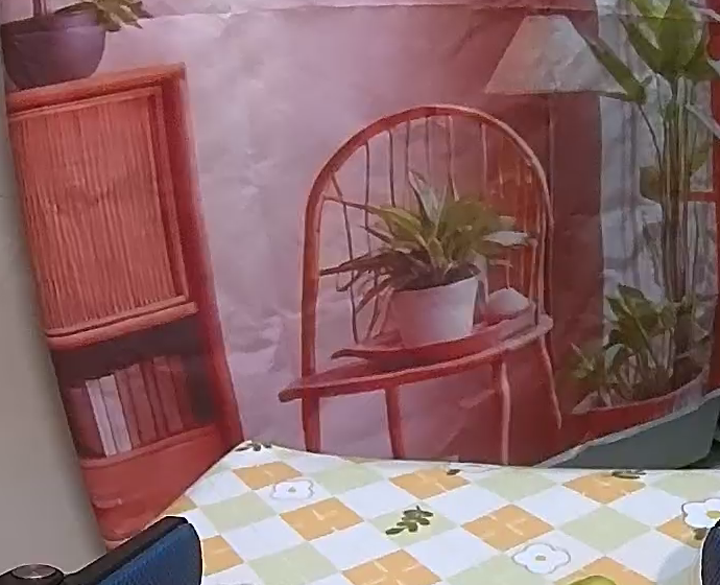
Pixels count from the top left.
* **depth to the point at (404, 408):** 42 inches.
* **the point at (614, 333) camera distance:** 48 inches.
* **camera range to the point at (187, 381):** 36 inches.
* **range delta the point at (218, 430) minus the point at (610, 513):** 15 inches.
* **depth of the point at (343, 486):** 27 inches.
